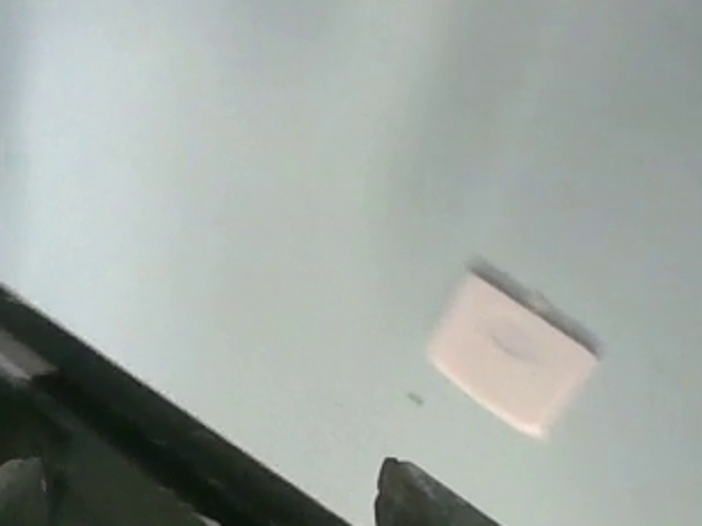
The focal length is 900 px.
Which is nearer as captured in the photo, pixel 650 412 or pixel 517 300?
pixel 650 412

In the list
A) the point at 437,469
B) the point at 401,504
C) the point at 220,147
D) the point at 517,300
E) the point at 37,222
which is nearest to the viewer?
the point at 401,504

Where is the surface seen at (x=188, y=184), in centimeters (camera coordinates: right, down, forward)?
(-6.8, -3.3, 37.8)

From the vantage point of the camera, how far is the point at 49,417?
1.485 feet

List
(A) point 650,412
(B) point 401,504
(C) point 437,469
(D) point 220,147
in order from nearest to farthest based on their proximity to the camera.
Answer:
1. (B) point 401,504
2. (A) point 650,412
3. (C) point 437,469
4. (D) point 220,147

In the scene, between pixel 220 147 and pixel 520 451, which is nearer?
pixel 520 451

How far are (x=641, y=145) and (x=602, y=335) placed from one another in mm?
56

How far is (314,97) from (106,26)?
0.120m

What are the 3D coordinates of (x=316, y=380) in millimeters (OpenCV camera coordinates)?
(-14, 46, 348)

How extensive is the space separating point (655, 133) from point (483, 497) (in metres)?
0.128

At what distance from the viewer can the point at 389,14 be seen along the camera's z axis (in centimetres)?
31.3

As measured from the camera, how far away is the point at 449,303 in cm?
31.0

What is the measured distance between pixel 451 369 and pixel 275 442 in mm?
91

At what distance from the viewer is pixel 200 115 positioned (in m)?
0.368

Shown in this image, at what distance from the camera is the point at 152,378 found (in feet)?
1.334

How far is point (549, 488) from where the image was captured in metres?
0.295

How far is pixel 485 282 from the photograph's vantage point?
0.302 metres

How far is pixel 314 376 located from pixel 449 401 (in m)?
0.059

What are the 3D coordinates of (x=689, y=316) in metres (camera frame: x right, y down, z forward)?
(0.094, 0.016, 0.267)

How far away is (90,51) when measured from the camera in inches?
15.94

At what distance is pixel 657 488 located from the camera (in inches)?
10.84

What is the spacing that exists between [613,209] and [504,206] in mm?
34

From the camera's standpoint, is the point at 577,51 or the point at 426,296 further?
the point at 426,296
